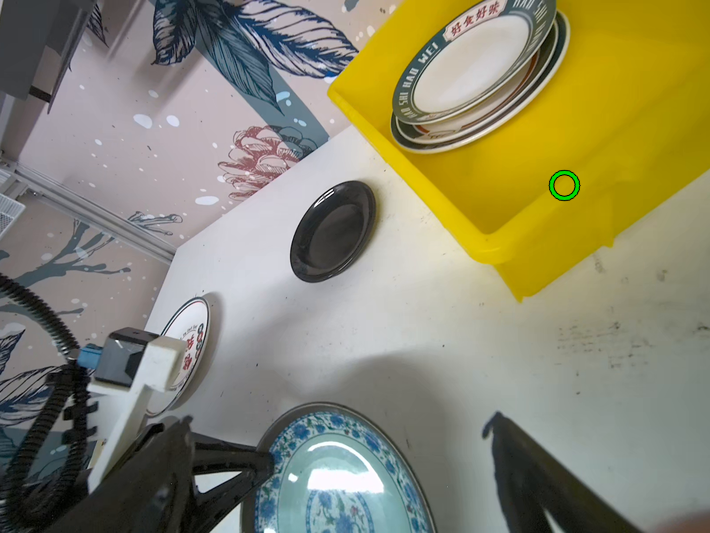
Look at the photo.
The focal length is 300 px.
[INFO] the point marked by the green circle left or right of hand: right
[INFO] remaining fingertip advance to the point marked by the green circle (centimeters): 9.2
